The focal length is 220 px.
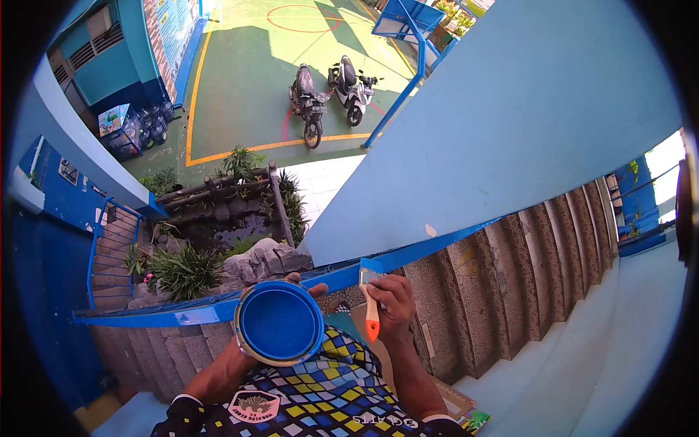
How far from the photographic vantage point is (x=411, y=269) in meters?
1.509

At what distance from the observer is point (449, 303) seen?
1.507 meters

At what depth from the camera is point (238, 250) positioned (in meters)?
2.469

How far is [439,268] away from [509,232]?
0.700m

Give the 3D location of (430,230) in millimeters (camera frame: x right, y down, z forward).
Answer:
(126, 30, 343)

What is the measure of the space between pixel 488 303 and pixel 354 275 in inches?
65.18

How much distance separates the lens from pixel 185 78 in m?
4.296

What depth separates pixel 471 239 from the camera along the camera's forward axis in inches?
60.57

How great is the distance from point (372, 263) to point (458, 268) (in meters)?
1.281

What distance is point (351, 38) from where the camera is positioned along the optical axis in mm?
7645

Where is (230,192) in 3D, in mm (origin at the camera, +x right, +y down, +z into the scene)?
(-2137, -342, 3501)

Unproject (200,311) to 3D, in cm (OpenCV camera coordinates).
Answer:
(-31.7, 21.0, 35.5)

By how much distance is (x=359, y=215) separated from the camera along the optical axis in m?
0.587

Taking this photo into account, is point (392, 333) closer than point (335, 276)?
Yes

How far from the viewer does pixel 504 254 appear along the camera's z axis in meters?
1.469

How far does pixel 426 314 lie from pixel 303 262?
0.942 meters

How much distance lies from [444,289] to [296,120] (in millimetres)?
4798

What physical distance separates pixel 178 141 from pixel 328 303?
512.6cm

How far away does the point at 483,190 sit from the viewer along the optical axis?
23.6cm
